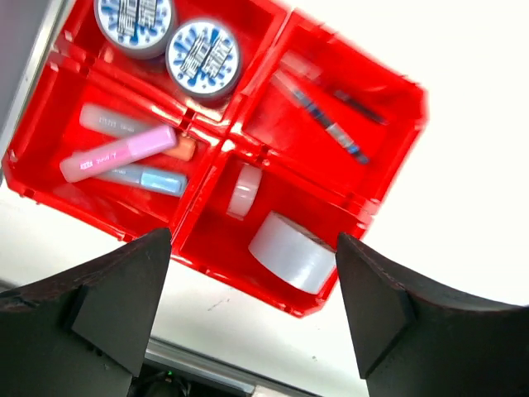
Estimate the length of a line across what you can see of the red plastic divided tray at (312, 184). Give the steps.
Real span ≈ 34.3 cm
Edge pixels: (49, 55), (380, 201)
Span in pixels = sqrt((380 - 49)^2 + (201 - 55)^2) = 362 px
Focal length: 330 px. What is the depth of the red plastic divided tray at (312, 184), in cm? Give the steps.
Depth = focal length * real span / span in pixels = 330 * 34.3 / 362 = 31.3 cm
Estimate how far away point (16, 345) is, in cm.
5.9
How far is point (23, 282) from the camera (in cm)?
35.6
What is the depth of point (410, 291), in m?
0.079
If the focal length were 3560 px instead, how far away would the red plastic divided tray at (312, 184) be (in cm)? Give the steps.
Depth = focal length * real span / span in pixels = 3560 * 34.3 / 362 = 337.3 cm
